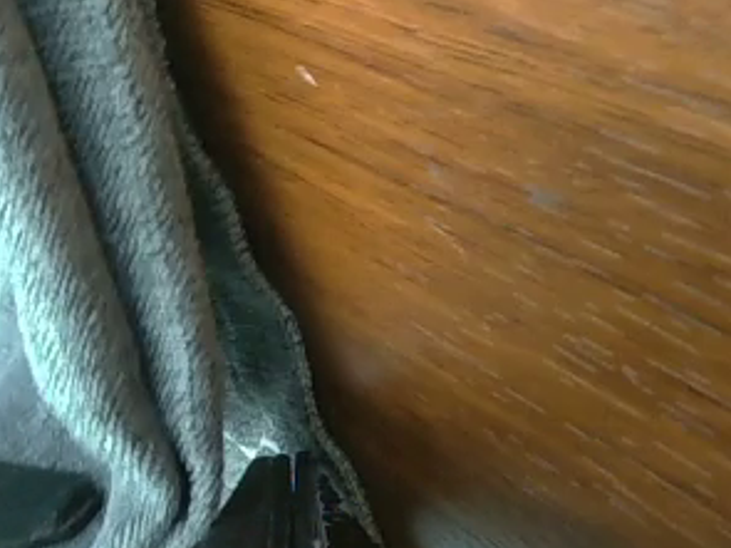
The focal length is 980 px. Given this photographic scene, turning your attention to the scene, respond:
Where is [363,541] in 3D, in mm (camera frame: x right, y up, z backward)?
(0, -29, -104)

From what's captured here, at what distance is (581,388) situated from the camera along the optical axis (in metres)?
0.090

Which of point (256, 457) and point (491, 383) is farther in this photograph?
point (256, 457)

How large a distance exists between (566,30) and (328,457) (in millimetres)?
79

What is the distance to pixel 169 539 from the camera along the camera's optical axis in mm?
133

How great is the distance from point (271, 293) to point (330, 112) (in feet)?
0.110

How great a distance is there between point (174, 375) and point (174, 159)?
0.027 meters

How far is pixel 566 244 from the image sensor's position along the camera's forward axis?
3.29 inches

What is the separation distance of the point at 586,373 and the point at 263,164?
0.164ft

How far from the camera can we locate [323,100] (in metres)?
0.103

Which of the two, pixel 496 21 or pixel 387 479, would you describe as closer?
pixel 496 21

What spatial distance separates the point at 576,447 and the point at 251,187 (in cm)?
5.5

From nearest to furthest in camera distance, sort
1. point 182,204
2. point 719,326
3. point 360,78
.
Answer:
point 719,326 → point 360,78 → point 182,204

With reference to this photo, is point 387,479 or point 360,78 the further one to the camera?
point 387,479

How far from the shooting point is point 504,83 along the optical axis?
0.081 m

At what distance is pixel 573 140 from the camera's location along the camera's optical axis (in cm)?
7.8

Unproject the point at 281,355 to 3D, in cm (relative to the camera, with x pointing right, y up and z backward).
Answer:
(-1.2, -1.1, -13.2)

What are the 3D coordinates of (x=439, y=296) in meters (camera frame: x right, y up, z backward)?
(0.008, -0.002, -0.103)

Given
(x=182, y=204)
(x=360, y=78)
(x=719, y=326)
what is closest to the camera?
(x=719, y=326)

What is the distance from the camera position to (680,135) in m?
0.069

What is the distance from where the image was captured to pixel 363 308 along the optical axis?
0.117 metres

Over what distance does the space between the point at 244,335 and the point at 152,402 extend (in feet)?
0.053

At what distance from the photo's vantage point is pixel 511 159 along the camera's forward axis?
0.084m
